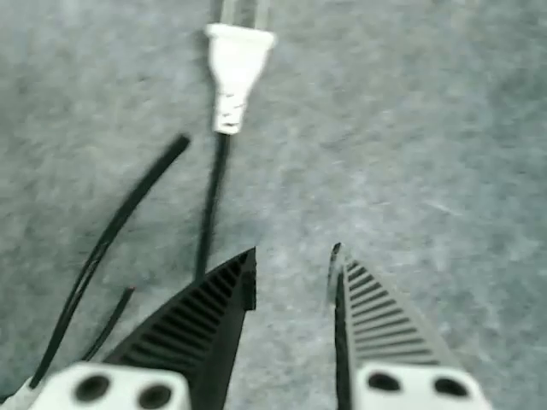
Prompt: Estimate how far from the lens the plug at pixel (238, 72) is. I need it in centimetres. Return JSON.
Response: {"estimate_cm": 14.8}

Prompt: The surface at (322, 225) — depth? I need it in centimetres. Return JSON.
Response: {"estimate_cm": 16.2}

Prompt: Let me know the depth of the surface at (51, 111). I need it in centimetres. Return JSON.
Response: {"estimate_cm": 16.7}

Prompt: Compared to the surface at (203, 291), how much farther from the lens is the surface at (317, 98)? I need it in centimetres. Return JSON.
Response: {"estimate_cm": 4.8}

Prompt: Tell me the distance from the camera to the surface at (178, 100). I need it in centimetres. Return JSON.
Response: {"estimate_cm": 16.0}

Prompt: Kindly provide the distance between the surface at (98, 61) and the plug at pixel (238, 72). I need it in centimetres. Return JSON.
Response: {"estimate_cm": 6.1}

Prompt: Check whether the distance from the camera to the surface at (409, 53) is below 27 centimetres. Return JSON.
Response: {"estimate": true}

